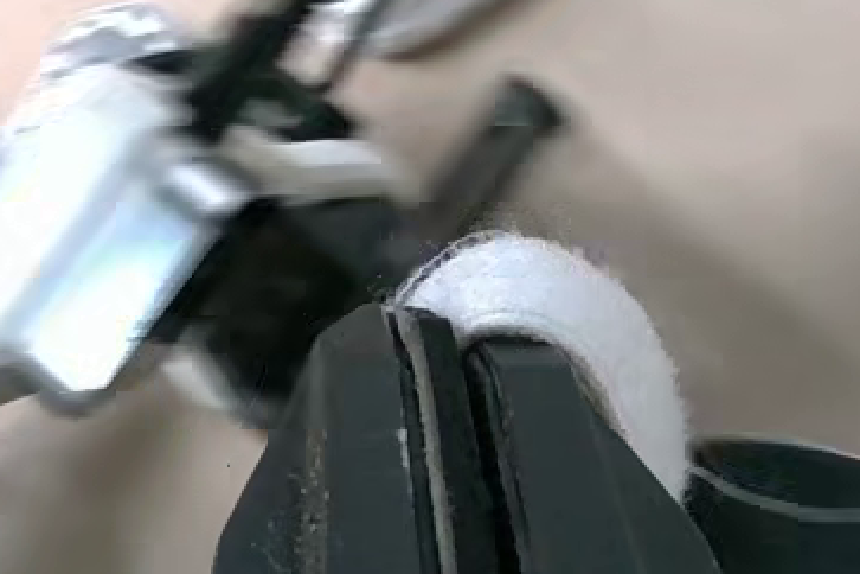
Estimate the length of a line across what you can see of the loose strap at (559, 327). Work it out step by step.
True span ≈ 3.3 cm
Endpoints: (450, 249), (687, 419)
Span in pixels = √((687 - 450)² + (419 - 249)²) = 292 px
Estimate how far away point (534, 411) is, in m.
0.070
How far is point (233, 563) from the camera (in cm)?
6.4
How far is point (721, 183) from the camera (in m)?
0.218
